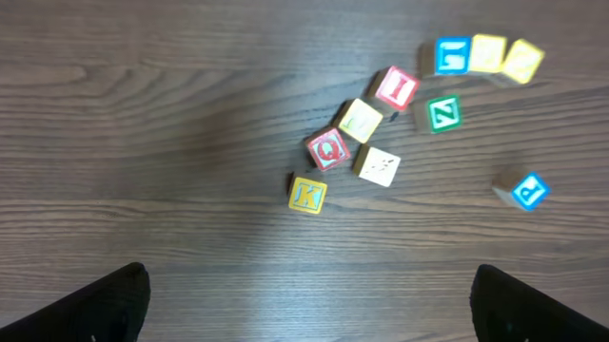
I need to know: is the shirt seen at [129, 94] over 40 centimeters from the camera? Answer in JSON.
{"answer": null}

How much distance separates the camera from the surface at [415, 243]? Report lengths in centimeters. Answer in JSON.
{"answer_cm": 33.2}

Estimate how far from the lens the cream block seen at [378, 165] is. Report lengths in centimeters. Answer in JSON.
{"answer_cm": 28.0}

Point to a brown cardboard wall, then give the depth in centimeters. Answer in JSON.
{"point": null, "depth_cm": null}

